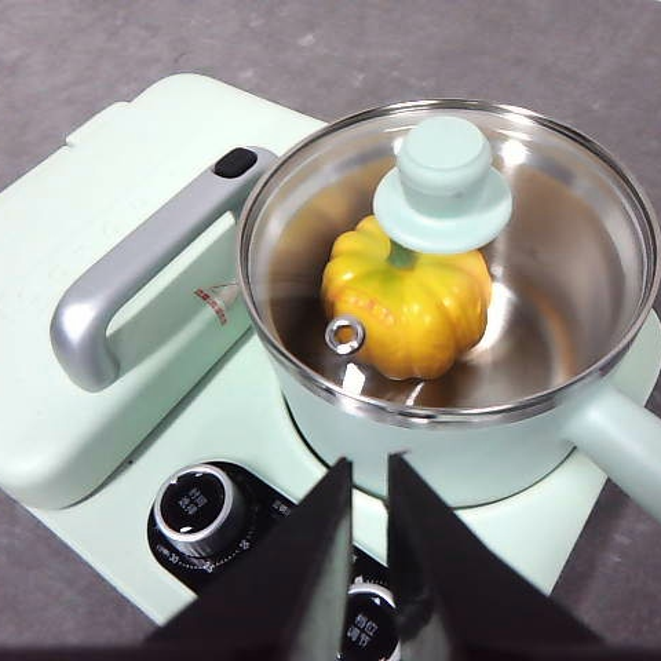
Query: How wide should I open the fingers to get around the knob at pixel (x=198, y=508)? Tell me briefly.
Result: It's about 3.7cm across.
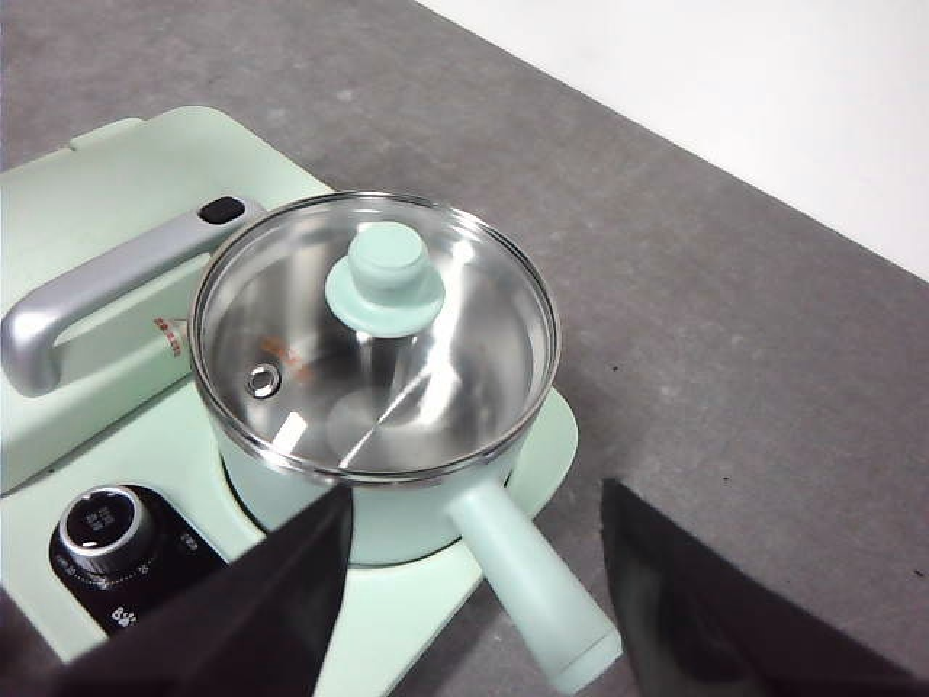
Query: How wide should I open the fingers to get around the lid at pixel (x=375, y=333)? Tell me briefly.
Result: It's about 15.4cm across.
